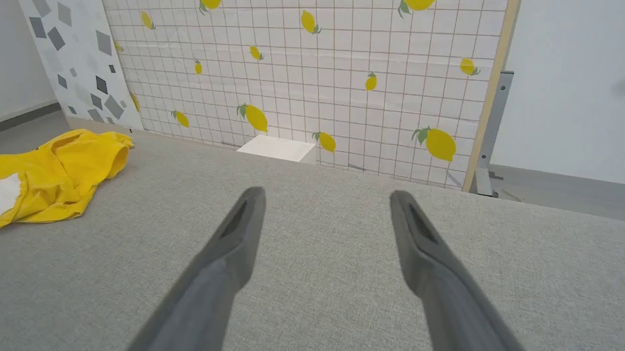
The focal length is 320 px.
distance camera point (523, 274)
Measure in centimetres.
27.1
What depth does the camera see point (403, 174) at, in centimetres?
94.8
How much extra depth does point (135, 109) have over point (543, 95), in centimetres?
41.2
Please report the distance between the lens and point (341, 134). Measure in centimetres.
96.5
how far is point (179, 18) from point (523, 274) in real life
Measure in centimetres.
110.1
Depth estimate for point (179, 18), please. Measure in centimetres.
98.3
From where this photo was taken, how far away is point (206, 33), in centimetres?
97.1
